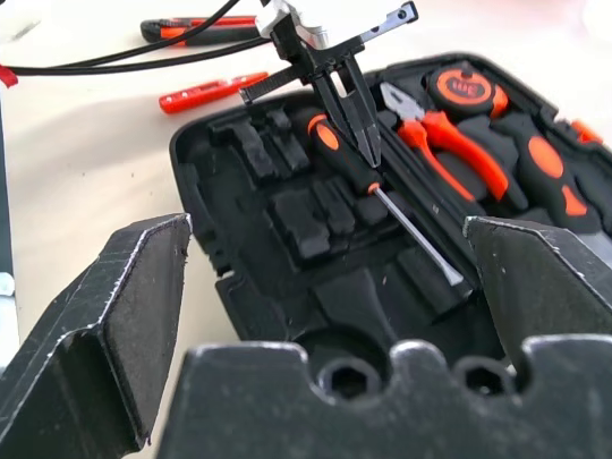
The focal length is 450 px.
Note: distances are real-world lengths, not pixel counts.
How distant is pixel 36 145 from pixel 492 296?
37.0 cm

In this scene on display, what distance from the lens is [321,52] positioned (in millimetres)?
271

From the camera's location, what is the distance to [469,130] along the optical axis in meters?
0.336

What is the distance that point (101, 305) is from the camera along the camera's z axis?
60mm

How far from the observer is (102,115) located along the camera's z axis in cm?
37.6

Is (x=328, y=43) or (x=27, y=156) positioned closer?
(x=328, y=43)

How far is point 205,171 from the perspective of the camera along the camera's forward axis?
32.0 cm

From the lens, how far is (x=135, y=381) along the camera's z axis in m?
0.066

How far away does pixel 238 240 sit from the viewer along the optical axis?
0.285 m

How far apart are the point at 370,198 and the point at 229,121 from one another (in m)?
0.122

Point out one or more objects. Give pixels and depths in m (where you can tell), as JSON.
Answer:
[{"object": "utility knife", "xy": [218, 33]}, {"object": "small orange tester screwdriver", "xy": [209, 91], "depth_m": 0.384}, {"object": "orange-and-black screwdriver", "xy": [339, 150], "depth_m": 0.318}]

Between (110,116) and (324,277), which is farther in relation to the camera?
(110,116)

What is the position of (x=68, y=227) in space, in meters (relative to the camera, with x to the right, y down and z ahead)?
(-0.162, -0.002, 0.304)

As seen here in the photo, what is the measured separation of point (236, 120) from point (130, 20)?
24.3 cm

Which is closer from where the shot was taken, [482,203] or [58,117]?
[482,203]

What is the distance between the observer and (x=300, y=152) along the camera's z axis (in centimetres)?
32.8

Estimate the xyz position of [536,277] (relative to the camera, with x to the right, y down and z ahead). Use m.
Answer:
(0.039, 0.008, 0.076)
